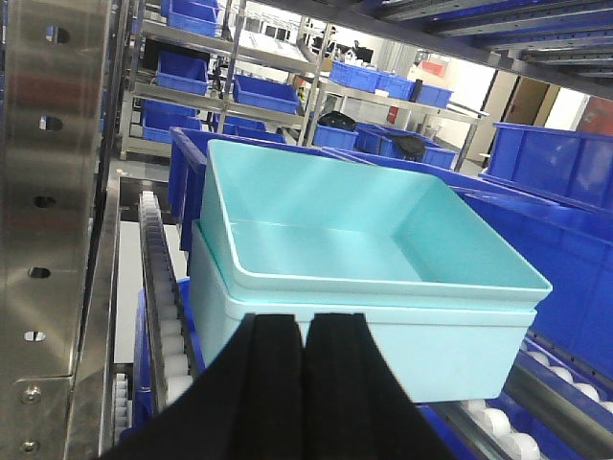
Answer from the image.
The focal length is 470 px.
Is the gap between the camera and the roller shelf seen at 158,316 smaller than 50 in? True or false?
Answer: True
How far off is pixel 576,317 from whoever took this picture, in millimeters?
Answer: Roughly 657 mm.
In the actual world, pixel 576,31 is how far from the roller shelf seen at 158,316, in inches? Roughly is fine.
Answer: I'd say 34 in.
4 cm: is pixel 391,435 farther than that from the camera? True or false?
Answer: True
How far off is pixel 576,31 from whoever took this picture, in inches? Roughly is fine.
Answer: Depth: 34 in.
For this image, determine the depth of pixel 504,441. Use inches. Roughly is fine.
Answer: It's about 17 in away.
